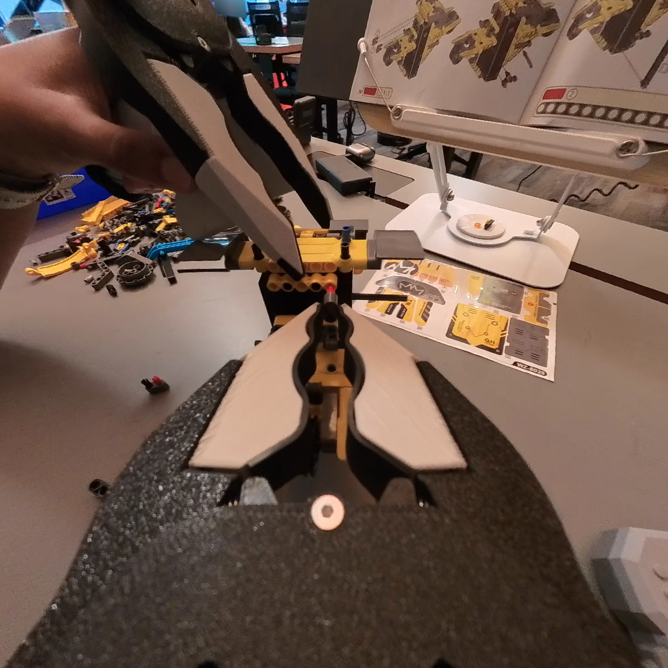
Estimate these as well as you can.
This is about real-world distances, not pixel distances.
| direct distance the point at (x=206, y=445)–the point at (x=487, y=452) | 7 centimetres |
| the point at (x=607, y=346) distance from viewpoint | 26 centimetres |
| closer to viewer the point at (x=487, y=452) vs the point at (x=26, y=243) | The point at (x=487, y=452) |
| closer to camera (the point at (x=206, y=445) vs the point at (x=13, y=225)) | The point at (x=206, y=445) |
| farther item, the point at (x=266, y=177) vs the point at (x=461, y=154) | The point at (x=461, y=154) |
